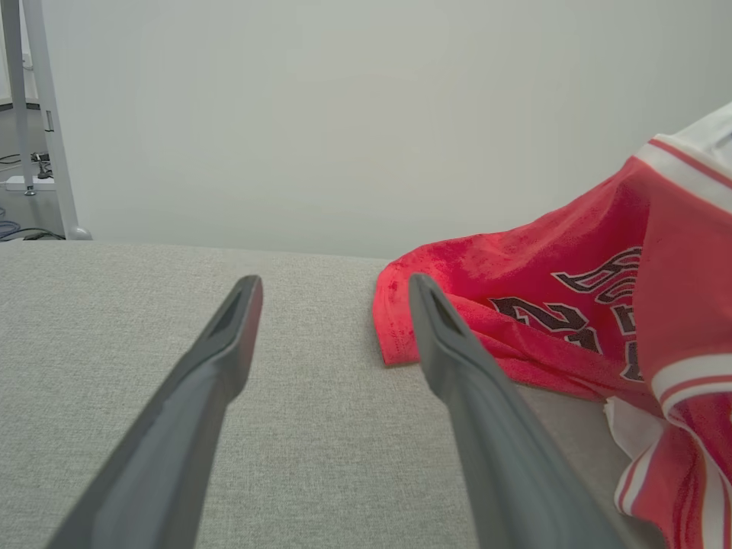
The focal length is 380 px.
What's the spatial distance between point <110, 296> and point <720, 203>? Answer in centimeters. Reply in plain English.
Point <110, 296> and point <720, 203> are 43.1 centimeters apart.
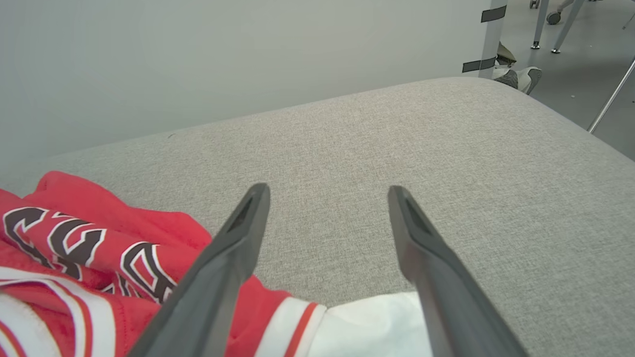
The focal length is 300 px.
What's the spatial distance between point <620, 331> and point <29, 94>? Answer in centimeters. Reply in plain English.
Point <620, 331> and point <29, 94> are 88.7 centimeters apart.
